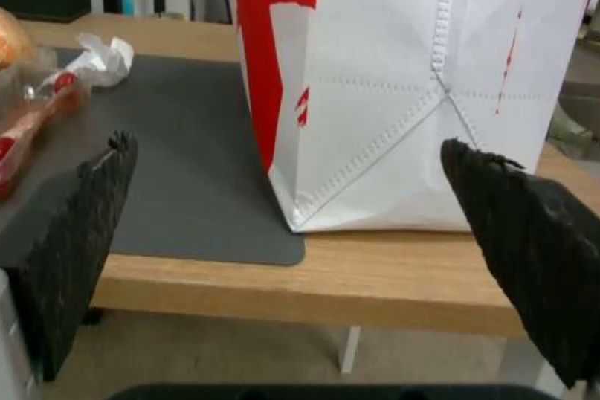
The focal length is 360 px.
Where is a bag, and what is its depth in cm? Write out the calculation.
Pixel: (421, 52)
Opposite edges: (240, 56), (570, 56)
Size in pixels = 570 − 240 = 330 px
Real size ≈ 26.2 cm
Depth = focal length × real size / size in pixels = 360 × 26.2 / 330 = 28.6 cm
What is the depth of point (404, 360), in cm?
113.0
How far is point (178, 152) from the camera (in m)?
0.368
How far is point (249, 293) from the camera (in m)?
0.254
